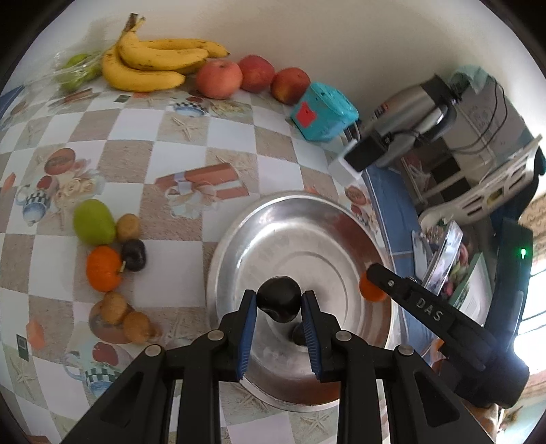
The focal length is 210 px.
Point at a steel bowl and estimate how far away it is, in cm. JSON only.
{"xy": [239, 236], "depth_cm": 18.5}
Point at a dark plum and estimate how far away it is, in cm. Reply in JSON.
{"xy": [279, 298], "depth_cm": 11.4}
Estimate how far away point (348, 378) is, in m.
0.053
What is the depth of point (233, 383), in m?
0.158
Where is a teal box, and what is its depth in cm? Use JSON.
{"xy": [322, 111], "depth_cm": 27.1}
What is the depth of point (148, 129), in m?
0.198
